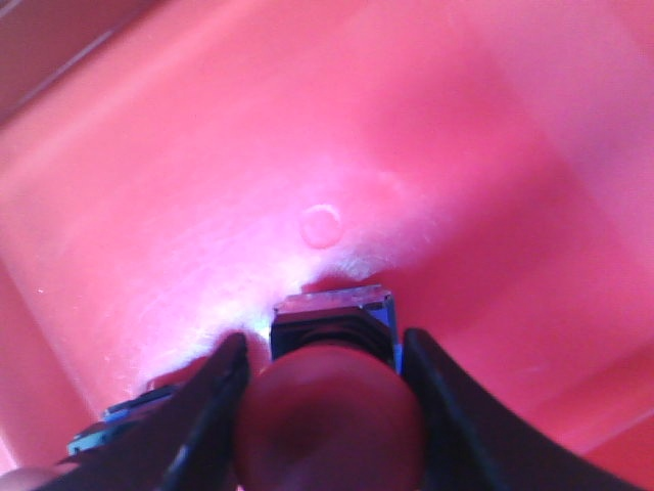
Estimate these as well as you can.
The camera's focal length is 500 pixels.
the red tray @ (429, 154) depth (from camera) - 173 mm.
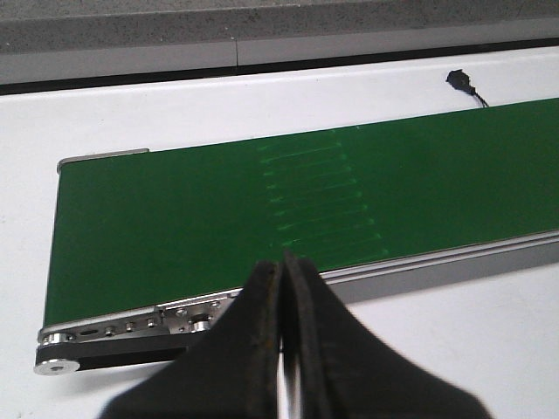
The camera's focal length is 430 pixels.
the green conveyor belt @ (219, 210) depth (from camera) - 357 mm.
